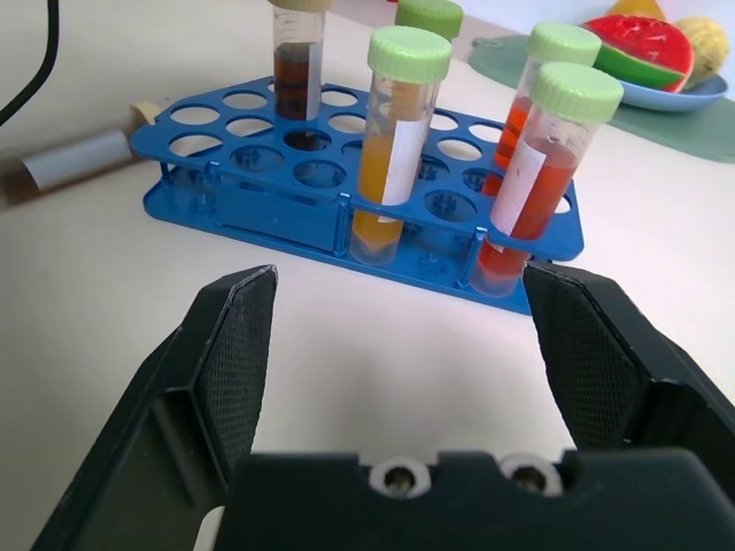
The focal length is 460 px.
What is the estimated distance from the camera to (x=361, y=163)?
220 millimetres

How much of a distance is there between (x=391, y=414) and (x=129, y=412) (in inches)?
5.46

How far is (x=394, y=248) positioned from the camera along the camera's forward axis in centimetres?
24.5

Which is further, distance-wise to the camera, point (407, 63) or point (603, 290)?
point (407, 63)

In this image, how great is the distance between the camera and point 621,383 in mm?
66

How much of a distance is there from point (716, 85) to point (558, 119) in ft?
1.463

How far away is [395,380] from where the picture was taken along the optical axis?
0.198 m

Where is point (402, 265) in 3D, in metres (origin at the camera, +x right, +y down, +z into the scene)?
(0.022, -0.005, 0.248)

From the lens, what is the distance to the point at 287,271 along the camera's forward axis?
0.787ft

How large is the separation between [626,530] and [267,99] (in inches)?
11.42

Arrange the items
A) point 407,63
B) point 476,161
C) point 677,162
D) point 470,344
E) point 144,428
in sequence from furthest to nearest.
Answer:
1. point 677,162
2. point 476,161
3. point 470,344
4. point 407,63
5. point 144,428

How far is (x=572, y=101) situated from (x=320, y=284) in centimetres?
14.0

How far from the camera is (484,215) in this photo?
225 millimetres

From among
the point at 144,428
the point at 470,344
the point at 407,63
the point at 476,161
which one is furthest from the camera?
the point at 476,161

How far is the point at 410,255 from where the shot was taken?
255 millimetres

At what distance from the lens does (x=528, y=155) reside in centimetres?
19.3

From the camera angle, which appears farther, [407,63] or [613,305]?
[407,63]

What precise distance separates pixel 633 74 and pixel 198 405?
517 millimetres

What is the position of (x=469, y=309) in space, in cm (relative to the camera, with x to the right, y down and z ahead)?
(5.6, 1.8, 23.7)

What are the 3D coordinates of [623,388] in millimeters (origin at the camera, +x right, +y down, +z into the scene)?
(38, 17, 66)

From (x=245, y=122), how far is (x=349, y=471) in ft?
0.899

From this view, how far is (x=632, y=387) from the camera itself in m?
0.064

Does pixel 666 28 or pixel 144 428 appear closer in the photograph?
pixel 144 428
